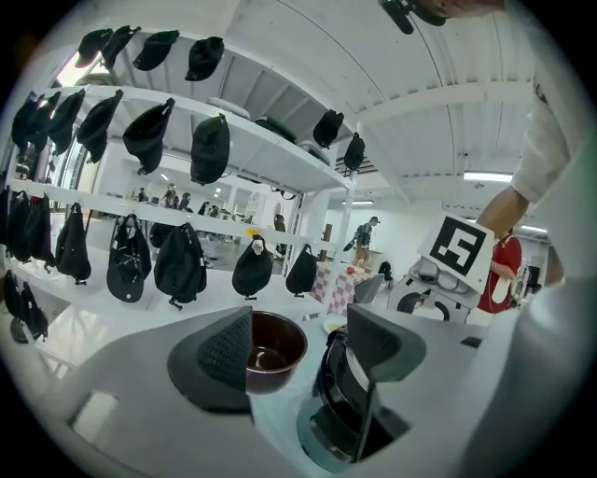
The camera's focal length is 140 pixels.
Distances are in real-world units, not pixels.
Any idea how far the point at (366,167) is from the point at (318,323)? 4299 mm.
Which has the larger distance to the camera, the point at (336,118) or the point at (262,173)? The point at (262,173).
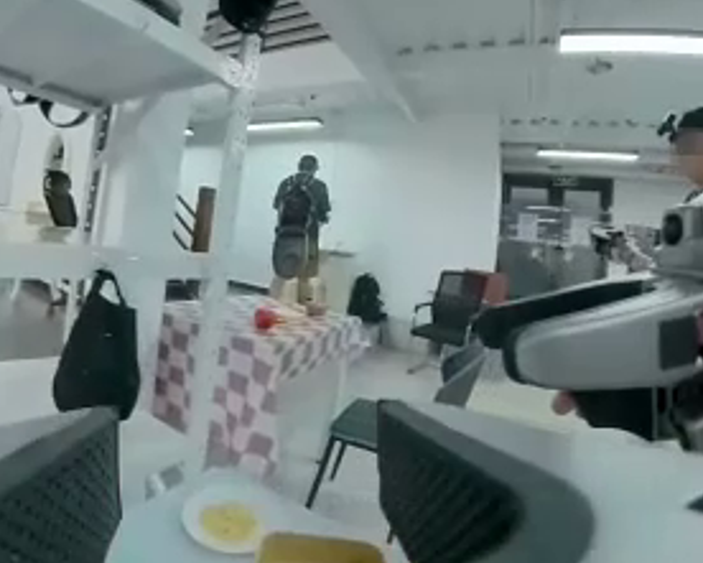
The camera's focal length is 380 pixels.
Any idea how far the point at (411,263) is from the point at (182,495)? 4058 mm.
Which has the larger distance to the camera, the point at (207,337) or the point at (205,131)? The point at (205,131).
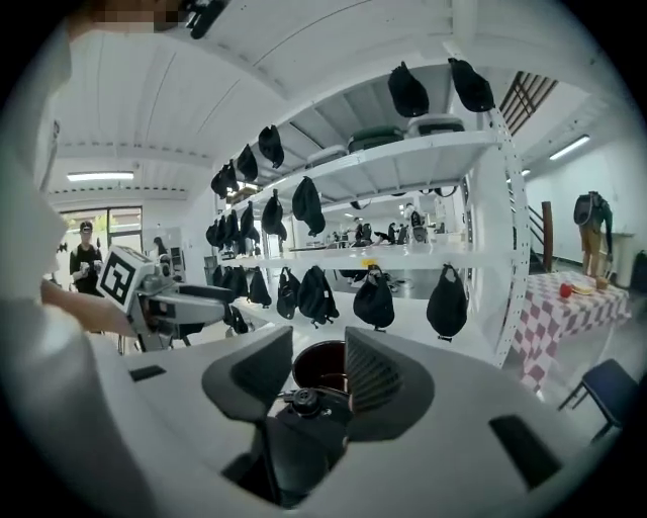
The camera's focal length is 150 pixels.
Any idea how far the point at (419,194) is from the point at (235,168)? 5512 mm.
Which has the larger distance to the camera, the point at (325,336) or the point at (419,194)? The point at (419,194).
